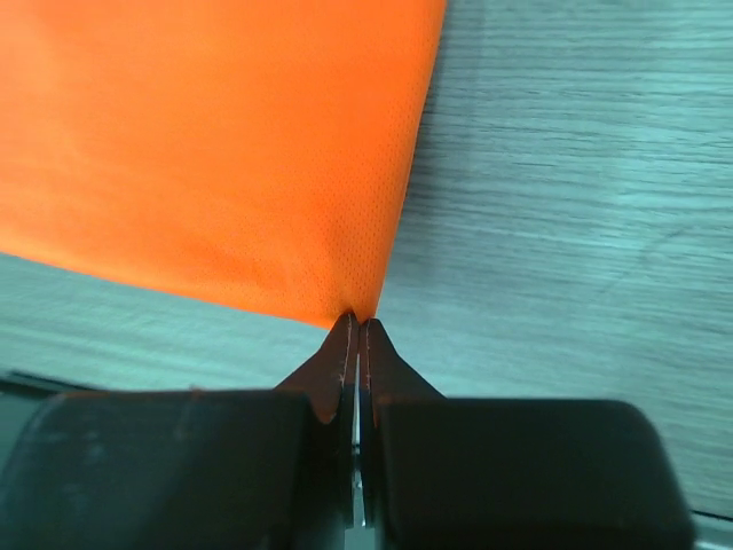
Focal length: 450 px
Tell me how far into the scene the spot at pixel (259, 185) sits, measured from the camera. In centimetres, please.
16.7 cm
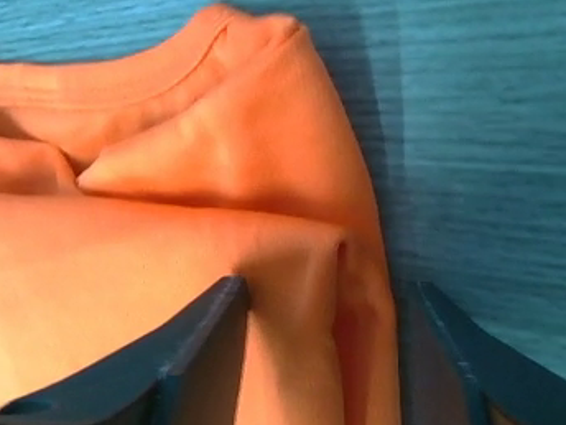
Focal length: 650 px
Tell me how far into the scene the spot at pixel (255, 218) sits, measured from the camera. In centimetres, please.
14.5 cm
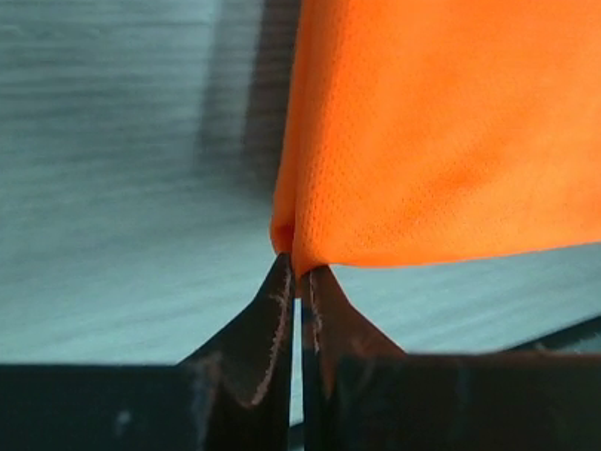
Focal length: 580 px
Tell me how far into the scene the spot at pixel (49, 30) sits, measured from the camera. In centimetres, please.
10.8 cm
